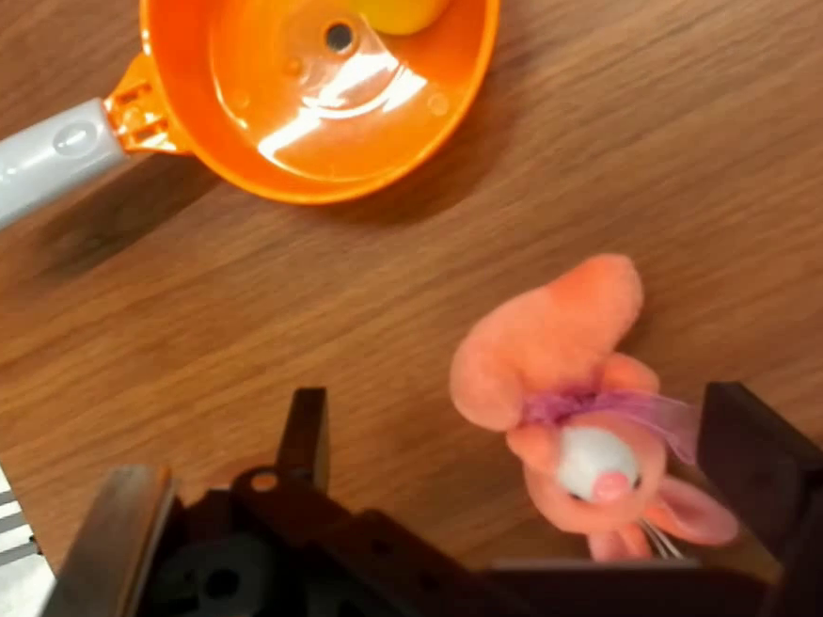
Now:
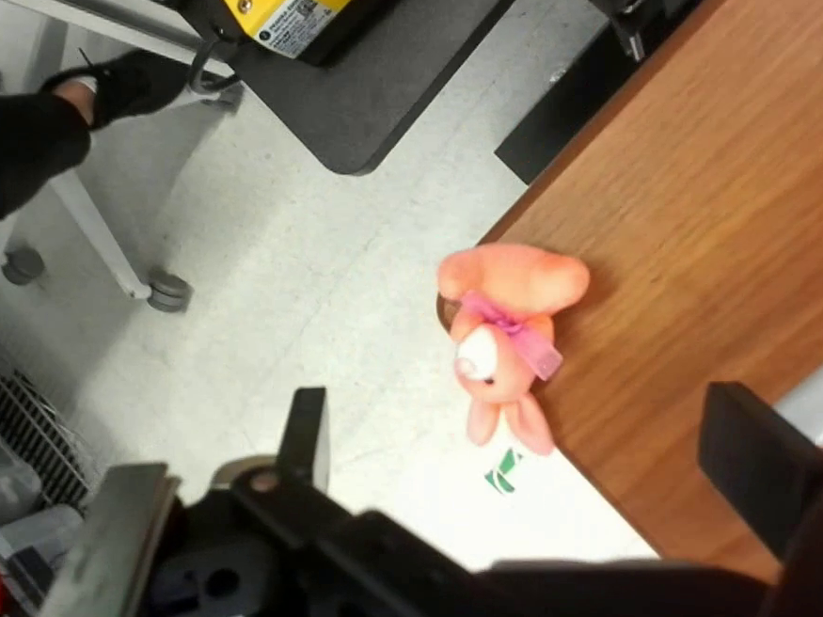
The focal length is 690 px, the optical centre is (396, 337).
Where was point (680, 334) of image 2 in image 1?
[26, 102]
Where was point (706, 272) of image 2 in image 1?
[63, 33]
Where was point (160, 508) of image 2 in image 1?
on the gripper
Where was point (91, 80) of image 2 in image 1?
out of view
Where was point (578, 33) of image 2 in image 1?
out of view
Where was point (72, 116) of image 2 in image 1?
out of view
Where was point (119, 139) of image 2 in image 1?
out of view
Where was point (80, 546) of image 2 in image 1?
on the gripper
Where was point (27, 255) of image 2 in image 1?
out of view
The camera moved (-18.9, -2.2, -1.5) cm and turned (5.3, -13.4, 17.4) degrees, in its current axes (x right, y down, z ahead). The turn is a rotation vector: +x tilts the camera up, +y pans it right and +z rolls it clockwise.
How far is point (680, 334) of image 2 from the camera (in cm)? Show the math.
In image 1: (26, 102)
Lens distortion: small
With the camera's turn undone = (26, 102) rotated by (-5.3, 13.4, -17.4) degrees = (180, 273)
Shift in x = 180 - 680 = -500 px
Pixels from centre = 180 - 396 = -216 px
Depth = (focal length × move right - pixels from centre × move ahead) / shift = (690 × (-18.9) - (-216) × (-1.5)) / (-500) = (-13041 - 324) / (-500) = -13365 / (-500) = 26.7 cm
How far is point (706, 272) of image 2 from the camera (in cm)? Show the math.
In image 1: (63, 33)
Lens distortion: small
With the camera's turn undone = (63, 33) rotated by (-5.3, 13.4, -17.4) degrees = (193, 205)
Shift in x = 193 - 706 = -513 px
Pixels from centre = 193 - 396 = -203 px
Depth = (focal length × move right - pixels from centre × move ahead) / shift = (690 × (-18.9) - (-203) × (-1.5)) / (-513) = (-13041 - 304.5) / (-513) = -13345.5 / (-513) = 26.0 cm
